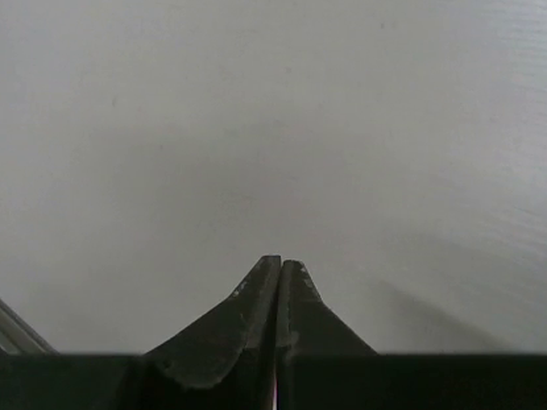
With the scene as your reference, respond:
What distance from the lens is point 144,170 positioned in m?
0.319

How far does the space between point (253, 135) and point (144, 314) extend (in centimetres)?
14.5

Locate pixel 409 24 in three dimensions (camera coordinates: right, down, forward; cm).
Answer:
(5.4, -7.2, 20.4)

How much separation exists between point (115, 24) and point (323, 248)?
19.9cm

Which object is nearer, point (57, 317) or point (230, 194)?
point (230, 194)

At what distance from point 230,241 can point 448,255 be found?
120 millimetres

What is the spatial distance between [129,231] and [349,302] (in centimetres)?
16.5

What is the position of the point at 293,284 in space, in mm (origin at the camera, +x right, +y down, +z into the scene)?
(5, 19, 121)

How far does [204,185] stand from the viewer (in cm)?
28.6

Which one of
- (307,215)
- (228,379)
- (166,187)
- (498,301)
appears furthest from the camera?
(166,187)

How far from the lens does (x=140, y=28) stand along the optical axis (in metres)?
0.311

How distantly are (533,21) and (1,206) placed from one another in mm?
426

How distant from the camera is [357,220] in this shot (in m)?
0.226

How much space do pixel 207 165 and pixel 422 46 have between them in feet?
0.433

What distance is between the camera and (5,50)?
42.1 centimetres

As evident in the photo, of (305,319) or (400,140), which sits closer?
(305,319)

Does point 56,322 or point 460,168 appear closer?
point 460,168

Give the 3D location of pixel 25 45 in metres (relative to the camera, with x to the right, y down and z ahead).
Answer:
(-0.187, -0.120, 0.400)

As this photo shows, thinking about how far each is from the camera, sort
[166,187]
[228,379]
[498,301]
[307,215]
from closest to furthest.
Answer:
[228,379], [498,301], [307,215], [166,187]

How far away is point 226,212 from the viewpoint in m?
0.277

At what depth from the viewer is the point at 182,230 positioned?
0.988 feet

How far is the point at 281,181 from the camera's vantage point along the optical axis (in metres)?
0.252

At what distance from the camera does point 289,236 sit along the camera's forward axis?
0.251 m
